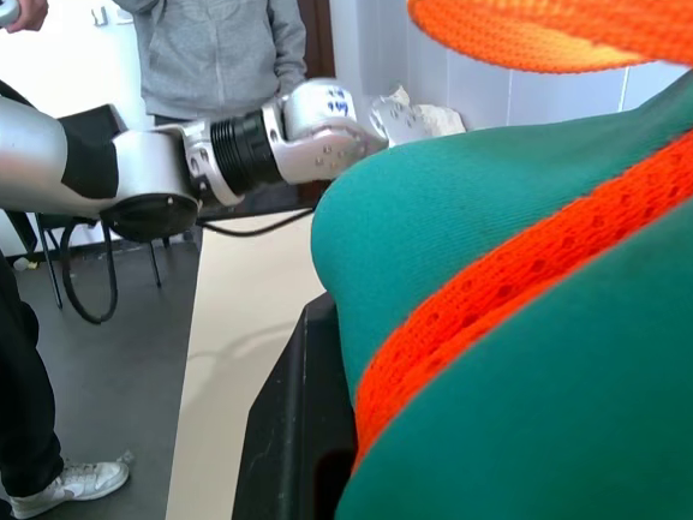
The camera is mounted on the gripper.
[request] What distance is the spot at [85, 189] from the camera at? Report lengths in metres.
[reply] 0.296 m
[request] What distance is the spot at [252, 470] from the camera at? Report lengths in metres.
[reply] 0.061 m
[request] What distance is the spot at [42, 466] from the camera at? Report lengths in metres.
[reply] 1.054 m
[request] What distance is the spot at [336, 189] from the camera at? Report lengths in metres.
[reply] 0.080 m
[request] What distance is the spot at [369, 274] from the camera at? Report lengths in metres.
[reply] 0.064 m
